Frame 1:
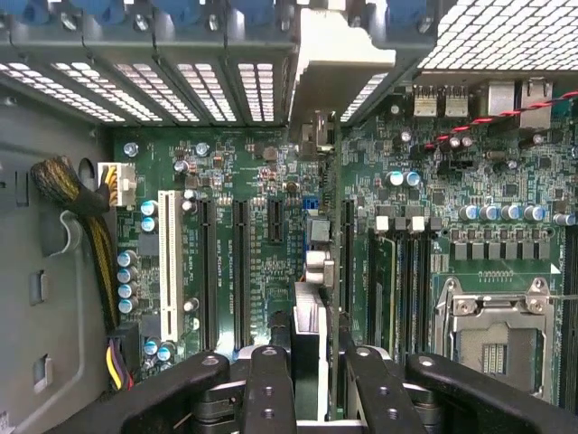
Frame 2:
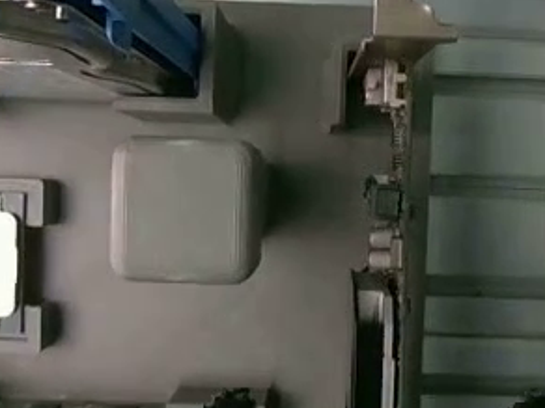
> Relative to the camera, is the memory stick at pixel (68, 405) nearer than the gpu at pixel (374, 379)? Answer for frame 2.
no
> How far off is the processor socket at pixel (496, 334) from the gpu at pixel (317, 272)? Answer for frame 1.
Taking depth into account, the gpu at pixel (317, 272) and the processor socket at pixel (496, 334) are 6.0 inches apart.
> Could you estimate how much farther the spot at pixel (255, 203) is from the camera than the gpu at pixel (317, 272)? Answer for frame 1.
With the gpu at pixel (317, 272) set to zero depth, the spot at pixel (255, 203) sits at 3.0 inches.
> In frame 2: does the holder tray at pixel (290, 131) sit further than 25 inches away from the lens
no
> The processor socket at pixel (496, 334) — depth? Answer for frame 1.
The distance from the camera to the processor socket at pixel (496, 334) is 8.5 inches.
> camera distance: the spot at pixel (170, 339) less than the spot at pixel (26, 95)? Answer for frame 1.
no
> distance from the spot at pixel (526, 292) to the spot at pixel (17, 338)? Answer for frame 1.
The distance from the spot at pixel (526, 292) to the spot at pixel (17, 338) is 10.5 inches.
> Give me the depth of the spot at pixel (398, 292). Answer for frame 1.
The estimated depth of the spot at pixel (398, 292) from the camera is 8.5 inches.
